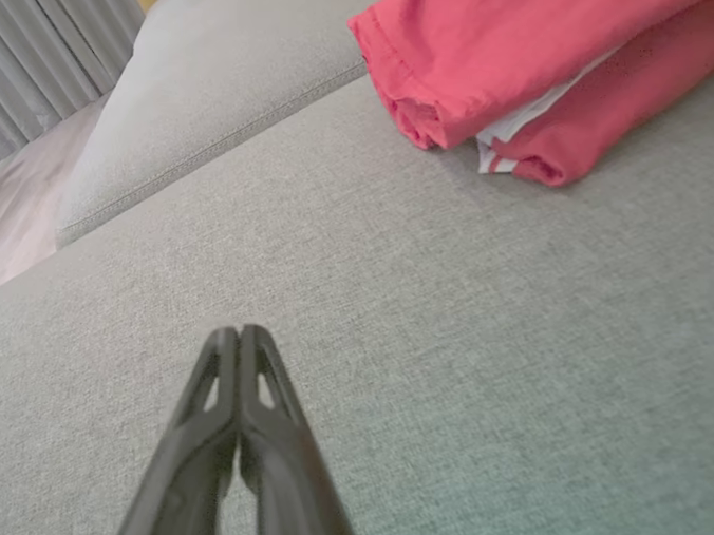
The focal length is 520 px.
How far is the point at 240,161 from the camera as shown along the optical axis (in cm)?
38.0

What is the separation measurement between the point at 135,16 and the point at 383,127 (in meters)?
3.399

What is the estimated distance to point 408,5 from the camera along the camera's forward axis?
298 millimetres

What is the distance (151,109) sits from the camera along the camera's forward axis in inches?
27.20

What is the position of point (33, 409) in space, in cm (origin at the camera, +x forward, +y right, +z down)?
(22.9, -16.0, 7.1)

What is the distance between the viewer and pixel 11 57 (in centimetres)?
294.7

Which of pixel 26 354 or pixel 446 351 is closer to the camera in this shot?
pixel 446 351

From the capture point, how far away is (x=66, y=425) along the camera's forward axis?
0.212 meters

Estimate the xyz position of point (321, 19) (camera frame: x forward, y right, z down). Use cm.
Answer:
(67.9, -4.6, -31.0)

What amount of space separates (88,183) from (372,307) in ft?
1.810

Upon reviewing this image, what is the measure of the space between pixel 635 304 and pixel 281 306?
12.3 cm

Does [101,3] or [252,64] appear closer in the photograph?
[252,64]

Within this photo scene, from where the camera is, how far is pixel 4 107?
306.5cm

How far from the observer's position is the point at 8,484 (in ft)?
0.644

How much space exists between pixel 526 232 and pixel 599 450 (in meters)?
0.087

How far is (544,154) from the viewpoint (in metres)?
0.219

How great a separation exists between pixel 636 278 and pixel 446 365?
6.3 cm

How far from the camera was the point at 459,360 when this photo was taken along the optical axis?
7.05 inches

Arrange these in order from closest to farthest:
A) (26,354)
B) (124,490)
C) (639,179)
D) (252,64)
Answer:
(124,490) < (639,179) < (26,354) < (252,64)

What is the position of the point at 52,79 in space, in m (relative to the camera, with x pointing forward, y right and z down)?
(3.085, -1.934, -1.231)

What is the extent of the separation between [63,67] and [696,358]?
373.4 centimetres

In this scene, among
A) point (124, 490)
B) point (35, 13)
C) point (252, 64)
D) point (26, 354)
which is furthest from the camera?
point (35, 13)

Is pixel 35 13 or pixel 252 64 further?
pixel 35 13
